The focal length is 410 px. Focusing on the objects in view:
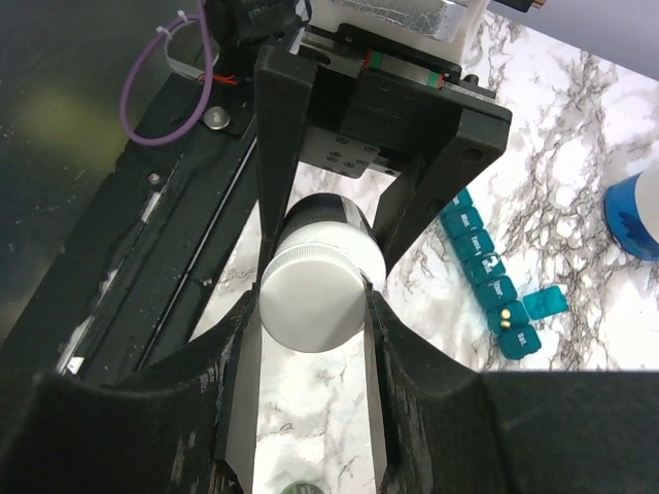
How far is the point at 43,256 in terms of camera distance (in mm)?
409

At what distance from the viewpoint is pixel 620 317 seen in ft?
1.559

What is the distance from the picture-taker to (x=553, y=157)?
1.729 feet

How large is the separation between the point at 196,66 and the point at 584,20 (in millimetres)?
555

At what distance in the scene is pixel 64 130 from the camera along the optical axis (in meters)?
0.450

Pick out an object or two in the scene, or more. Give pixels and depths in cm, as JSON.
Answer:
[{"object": "small yellow pill", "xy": [507, 315], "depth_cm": 43.7}, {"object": "teal pill organiser", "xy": [482, 262], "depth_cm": 44.7}]

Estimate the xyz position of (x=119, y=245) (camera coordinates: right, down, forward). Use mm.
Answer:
(-223, -4, 422)

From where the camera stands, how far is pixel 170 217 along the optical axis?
0.440 meters

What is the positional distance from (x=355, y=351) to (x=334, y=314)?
11.67 inches

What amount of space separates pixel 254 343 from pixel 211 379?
1.41 inches

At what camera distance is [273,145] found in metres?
0.169

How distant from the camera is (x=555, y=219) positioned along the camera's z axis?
50.1 cm

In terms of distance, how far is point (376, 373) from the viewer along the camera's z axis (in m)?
0.096

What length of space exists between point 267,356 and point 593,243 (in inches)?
16.45

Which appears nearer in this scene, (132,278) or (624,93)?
(132,278)

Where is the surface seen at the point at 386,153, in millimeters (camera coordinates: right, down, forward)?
(29, -50, 213)

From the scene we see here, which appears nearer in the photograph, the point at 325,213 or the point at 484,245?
the point at 325,213

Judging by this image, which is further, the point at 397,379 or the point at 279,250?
the point at 279,250
